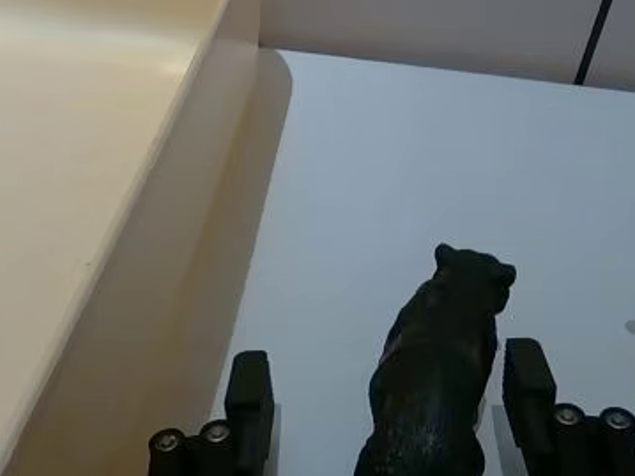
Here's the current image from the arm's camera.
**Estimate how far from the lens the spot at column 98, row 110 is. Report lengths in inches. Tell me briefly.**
Looks like 11.4 in.

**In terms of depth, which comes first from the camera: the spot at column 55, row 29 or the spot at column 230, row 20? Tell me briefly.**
Looks like the spot at column 230, row 20.

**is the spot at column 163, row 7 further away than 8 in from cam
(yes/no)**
yes

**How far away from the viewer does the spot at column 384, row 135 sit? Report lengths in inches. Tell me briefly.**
I'd say 11.4 in.

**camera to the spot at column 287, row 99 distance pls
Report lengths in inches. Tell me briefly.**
It's 11.9 in away.

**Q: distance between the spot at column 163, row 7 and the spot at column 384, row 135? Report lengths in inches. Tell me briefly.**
4.5 in or so.

